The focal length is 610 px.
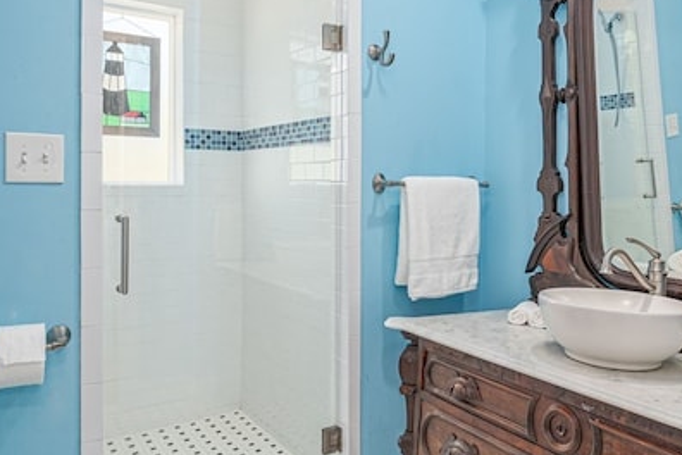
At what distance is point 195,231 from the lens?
2854 mm

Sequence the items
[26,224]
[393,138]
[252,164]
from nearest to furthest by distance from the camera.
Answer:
1. [26,224]
2. [393,138]
3. [252,164]

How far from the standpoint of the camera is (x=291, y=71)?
2.54 meters

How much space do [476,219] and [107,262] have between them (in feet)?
4.91

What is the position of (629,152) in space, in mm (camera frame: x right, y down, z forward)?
(904, -234, 1813)

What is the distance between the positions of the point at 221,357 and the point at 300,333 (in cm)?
62

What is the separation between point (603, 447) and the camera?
4.38 ft

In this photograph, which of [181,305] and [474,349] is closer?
[474,349]

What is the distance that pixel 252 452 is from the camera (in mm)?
2766

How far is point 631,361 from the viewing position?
1.38m

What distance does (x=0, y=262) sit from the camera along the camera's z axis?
5.42 ft

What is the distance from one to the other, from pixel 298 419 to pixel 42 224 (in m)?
1.36

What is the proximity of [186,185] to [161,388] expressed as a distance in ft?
3.01

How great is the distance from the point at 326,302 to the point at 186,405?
1.03m

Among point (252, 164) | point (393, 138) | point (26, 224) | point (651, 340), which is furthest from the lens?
point (252, 164)

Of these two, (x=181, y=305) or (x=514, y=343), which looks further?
(x=181, y=305)

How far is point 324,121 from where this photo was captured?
90.7 inches

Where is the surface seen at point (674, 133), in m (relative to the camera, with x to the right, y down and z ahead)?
(0.98, -0.27, 1.68)

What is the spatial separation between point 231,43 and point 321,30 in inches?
26.4

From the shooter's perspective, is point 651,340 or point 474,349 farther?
point 474,349

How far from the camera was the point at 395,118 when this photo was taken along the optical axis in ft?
7.36

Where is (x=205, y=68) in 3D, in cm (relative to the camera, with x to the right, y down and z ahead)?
(-60, -72, 275)

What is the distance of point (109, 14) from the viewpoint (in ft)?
7.82
